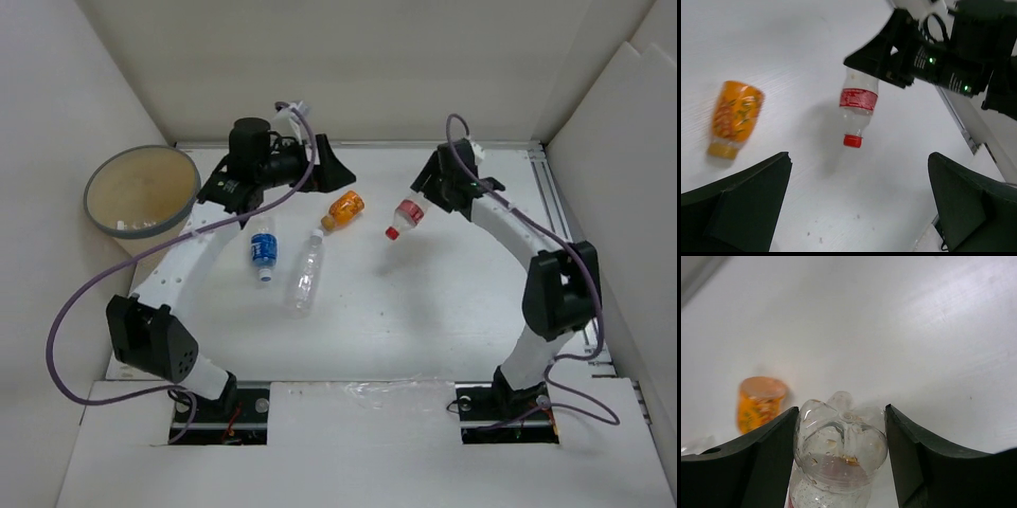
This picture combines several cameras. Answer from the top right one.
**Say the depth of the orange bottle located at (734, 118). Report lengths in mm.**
333 millimetres

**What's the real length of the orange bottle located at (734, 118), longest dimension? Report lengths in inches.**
4.6 inches

